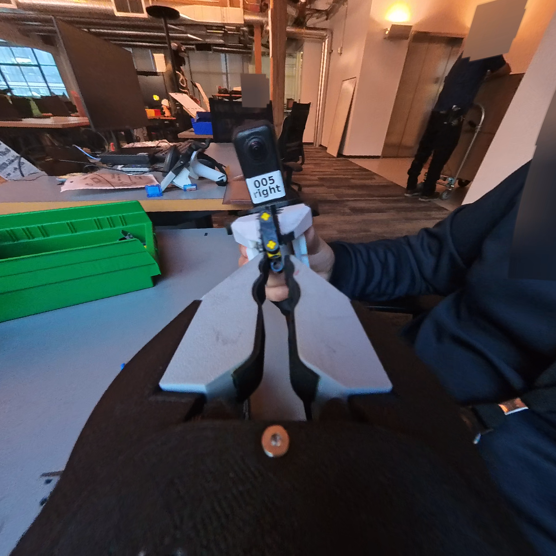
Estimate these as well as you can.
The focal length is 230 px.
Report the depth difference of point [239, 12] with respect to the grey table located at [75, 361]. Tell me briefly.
Around 467.1 centimetres deeper.
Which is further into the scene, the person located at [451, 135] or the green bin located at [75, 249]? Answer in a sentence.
The person is further away.
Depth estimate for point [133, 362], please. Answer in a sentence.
The depth is 7.0 centimetres.
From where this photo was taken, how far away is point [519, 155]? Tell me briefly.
199.6 centimetres or so.
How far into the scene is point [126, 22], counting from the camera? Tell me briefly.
Somewhere near 473.1 centimetres.
